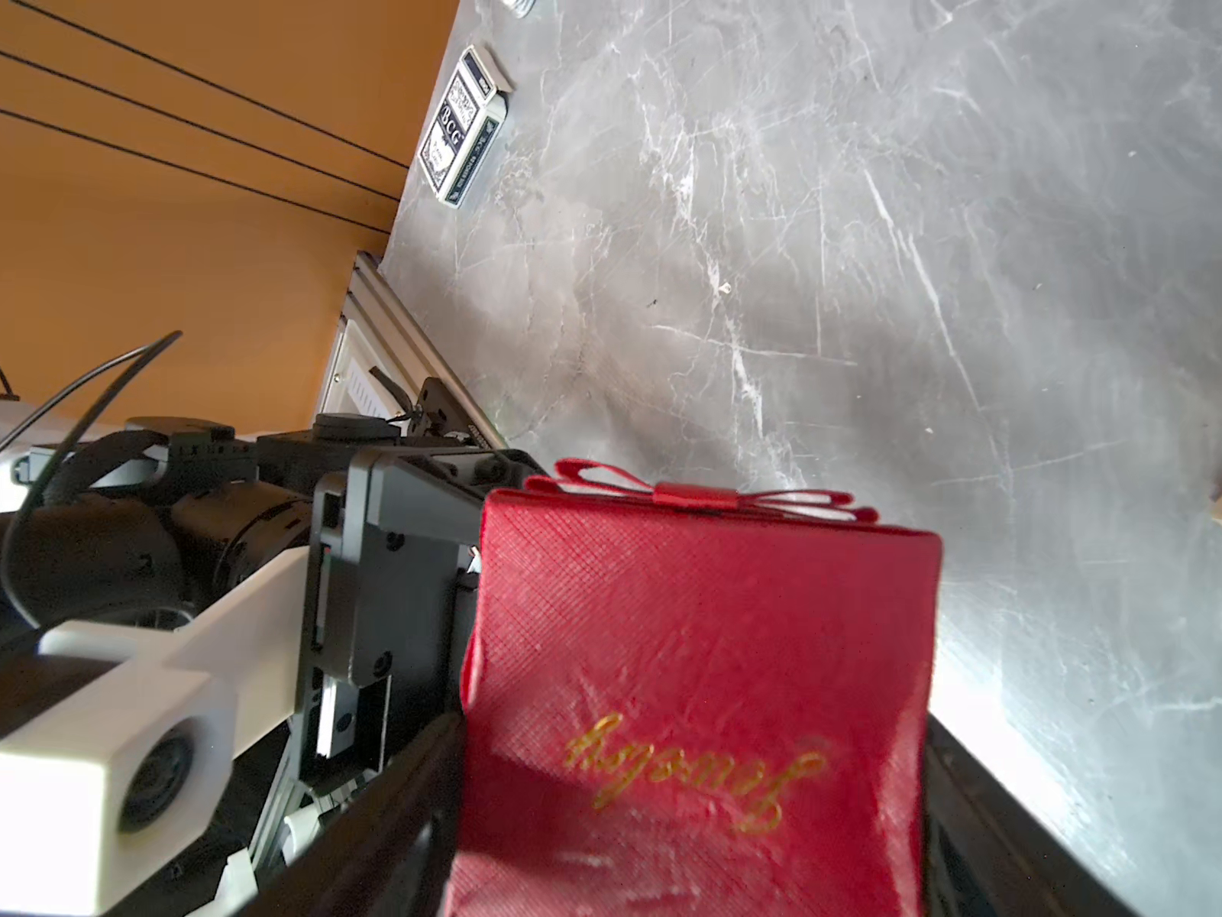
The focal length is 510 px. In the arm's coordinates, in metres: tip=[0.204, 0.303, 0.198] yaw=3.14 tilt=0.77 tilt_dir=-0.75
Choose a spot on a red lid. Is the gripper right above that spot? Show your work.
Red lid: at (696, 635)
Where the gripper would land: (686, 740)
Gap right in the image ≈ 0.007 m
Gap up in the image ≈ 0.021 m
Image right, in the arm's axes = (cos(yaw), sin(yaw)) = (cos(3.14), sin(3.14)) = (-1.000, 0.002)
Image up, in the arm's axes = (-sin(yaw), cos(yaw)) = (-0.002, -1.000)
Move = gap right × image right + gap up × image up = 0.007 × (-1.000, 0.002) + 0.021 × (-0.002, -1.000) = (-0.007, -0.021) m
Goal = tip + move = (0.204, 0.303) + (-0.007, -0.021) = (0.197, 0.282) m
Distance to move = √((-0.007)² + (-0.021)²) = 0.022 m
Lined up (within 0.02 m)? 0.022 ≥ 0.02, so no
